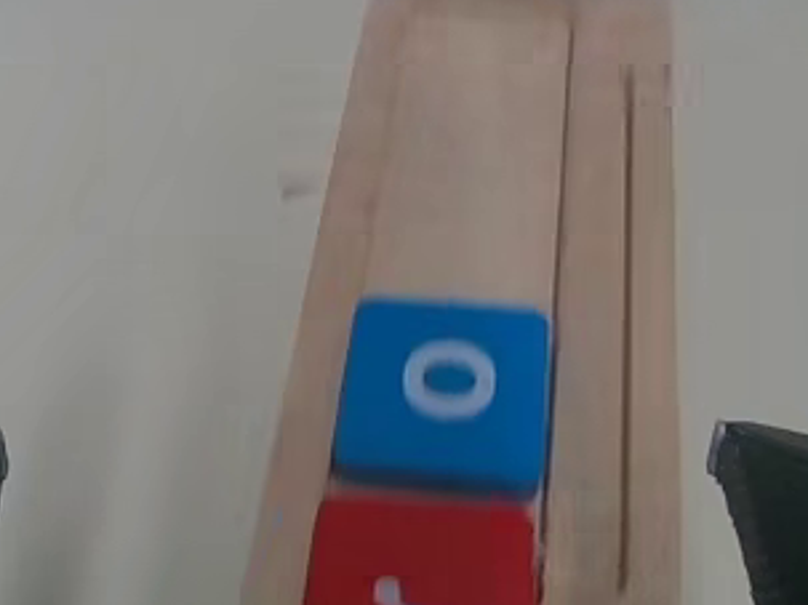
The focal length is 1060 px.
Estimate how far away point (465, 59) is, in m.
0.207
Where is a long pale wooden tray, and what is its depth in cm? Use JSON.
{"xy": [505, 161], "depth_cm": 19.0}
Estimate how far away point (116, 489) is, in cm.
16.6
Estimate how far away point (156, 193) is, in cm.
20.1
